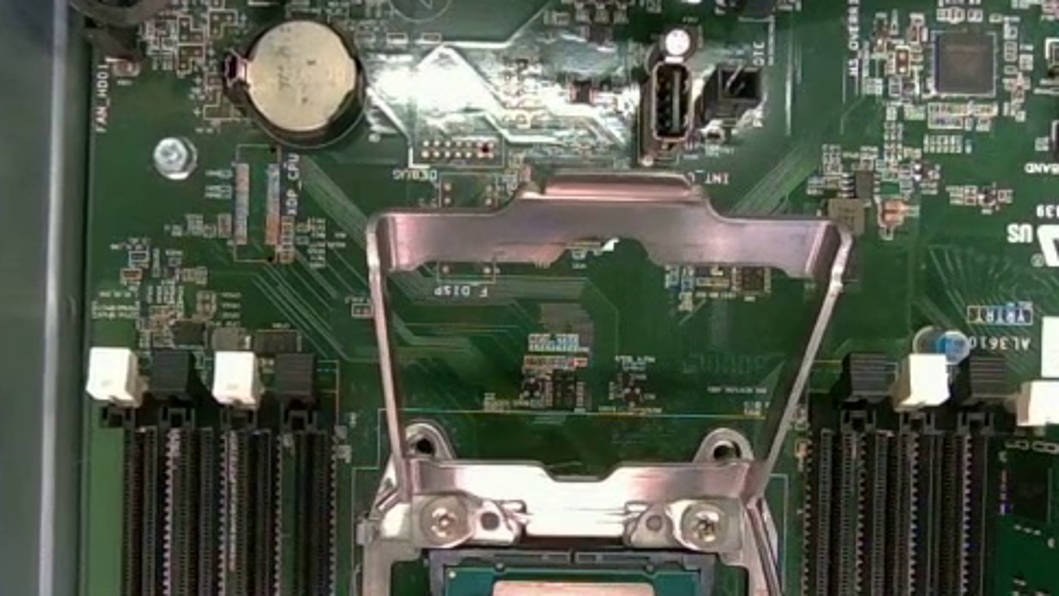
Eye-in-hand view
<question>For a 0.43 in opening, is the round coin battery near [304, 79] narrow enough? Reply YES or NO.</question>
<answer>NO.</answer>
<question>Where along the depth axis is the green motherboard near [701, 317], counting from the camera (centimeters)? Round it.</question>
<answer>16</answer>
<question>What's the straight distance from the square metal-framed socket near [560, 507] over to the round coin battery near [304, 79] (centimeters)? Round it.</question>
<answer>9</answer>
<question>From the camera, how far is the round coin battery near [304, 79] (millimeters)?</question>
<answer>156</answer>
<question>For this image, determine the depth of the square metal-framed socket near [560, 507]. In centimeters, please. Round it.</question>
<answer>16</answer>
